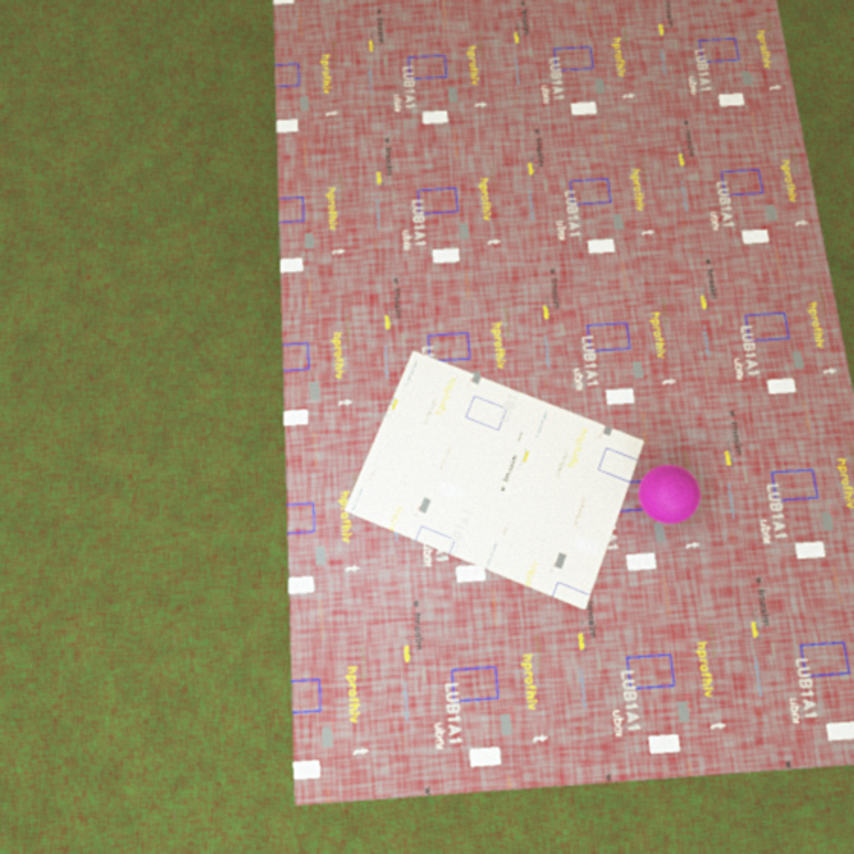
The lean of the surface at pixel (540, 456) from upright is 90°.
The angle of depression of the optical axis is 78°.
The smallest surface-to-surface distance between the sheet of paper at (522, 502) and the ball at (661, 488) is 2 cm.
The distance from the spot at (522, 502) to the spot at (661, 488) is 16 cm.
